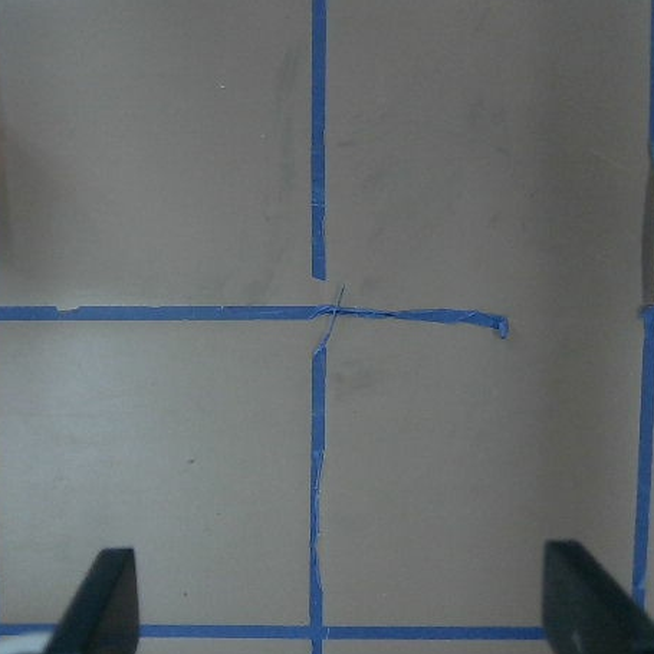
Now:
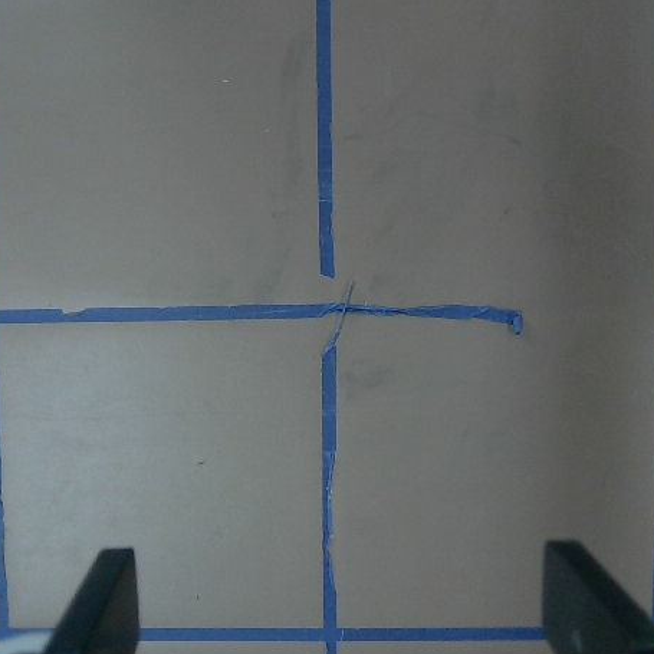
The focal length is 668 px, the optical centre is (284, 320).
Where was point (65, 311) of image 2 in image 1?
[60, 308]
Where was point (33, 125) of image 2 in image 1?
[32, 126]
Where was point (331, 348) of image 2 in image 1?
[321, 349]
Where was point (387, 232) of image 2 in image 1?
[377, 236]
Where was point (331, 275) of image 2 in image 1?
[322, 277]
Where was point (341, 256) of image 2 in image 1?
[332, 259]
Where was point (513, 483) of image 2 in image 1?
[497, 484]
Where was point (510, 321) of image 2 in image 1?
[496, 325]
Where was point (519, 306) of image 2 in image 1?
[505, 311]
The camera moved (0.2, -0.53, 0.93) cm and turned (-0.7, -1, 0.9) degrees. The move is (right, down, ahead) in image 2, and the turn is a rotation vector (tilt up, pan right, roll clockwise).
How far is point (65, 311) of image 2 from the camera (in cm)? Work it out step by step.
Match in image 1: (60, 308)
Lens distortion: small
Corrected for the turn = (60, 308) rotated by (0.7, 1, -0.9) degrees = (73, 303)
Disparity in x = 73 - 65 = 8 px, too small to triangulate
Depth by eye: about 47.7 cm
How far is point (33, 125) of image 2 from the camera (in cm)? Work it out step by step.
Match in image 1: (32, 126)
Lens distortion: small
Corrected for the turn = (32, 126) rotated by (0.7, 1, -0.9) degrees = (41, 122)
Disparity in x = 41 - 33 = 8 px, too small to triangulate
Depth by eye: about 46.8 cm
